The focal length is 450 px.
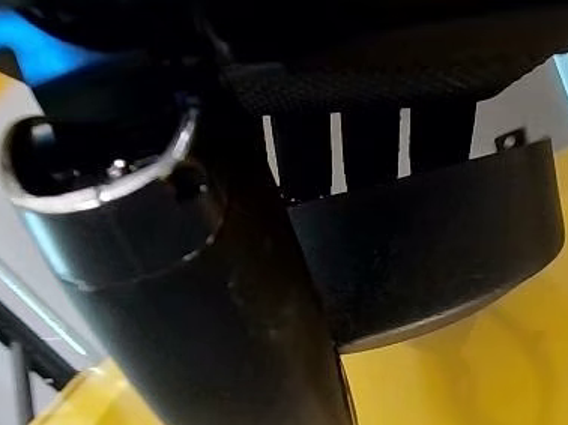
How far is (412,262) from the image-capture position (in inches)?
3.23

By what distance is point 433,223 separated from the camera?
8.5 centimetres

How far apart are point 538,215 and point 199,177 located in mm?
70

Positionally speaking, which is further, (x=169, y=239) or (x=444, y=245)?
(x=444, y=245)

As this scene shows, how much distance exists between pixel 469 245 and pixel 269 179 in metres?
0.042

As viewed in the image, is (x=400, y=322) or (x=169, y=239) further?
(x=400, y=322)

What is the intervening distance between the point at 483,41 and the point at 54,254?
58 millimetres

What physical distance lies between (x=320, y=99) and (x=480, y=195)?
41mm

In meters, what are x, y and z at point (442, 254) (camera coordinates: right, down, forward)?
(0.030, 0.008, 0.082)

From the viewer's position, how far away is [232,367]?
62 millimetres

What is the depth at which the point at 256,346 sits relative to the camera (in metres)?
0.062

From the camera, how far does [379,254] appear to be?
3.25 inches

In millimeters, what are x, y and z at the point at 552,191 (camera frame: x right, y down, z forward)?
(57, -5, 94)

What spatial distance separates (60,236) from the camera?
5.5cm

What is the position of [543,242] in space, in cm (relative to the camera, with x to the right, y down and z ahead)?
(5.4, 0.6, 9.0)

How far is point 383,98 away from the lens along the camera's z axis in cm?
6.8

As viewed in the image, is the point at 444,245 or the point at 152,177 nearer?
the point at 152,177

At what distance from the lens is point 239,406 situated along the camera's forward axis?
0.065 meters

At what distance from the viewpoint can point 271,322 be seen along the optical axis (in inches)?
2.45

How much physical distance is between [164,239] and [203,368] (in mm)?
19
